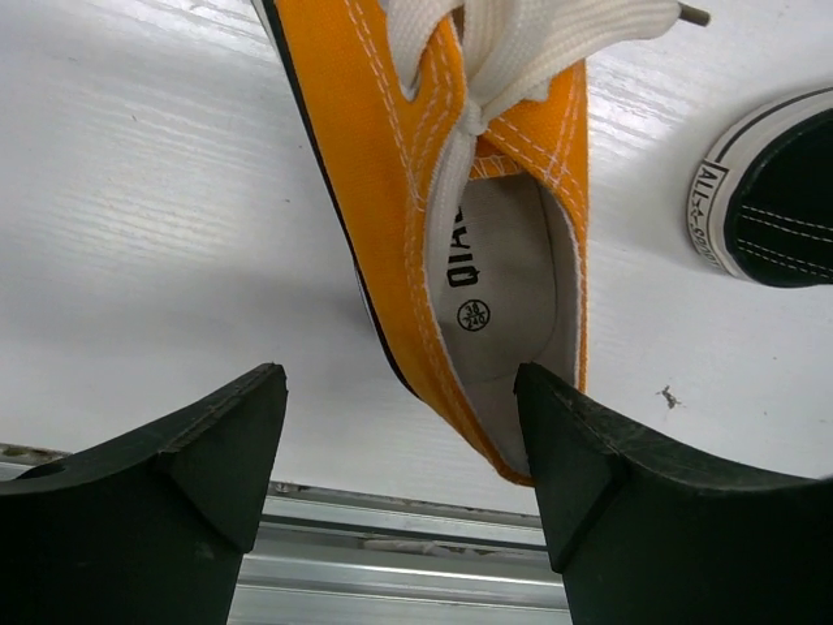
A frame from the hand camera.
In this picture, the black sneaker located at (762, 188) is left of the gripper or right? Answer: right
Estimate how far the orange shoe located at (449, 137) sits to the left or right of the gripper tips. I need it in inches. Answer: 0.4 to the right
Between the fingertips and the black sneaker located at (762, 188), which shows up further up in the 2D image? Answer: the black sneaker located at (762, 188)
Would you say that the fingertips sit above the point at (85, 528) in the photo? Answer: yes
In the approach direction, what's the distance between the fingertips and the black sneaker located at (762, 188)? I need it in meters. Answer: 0.048
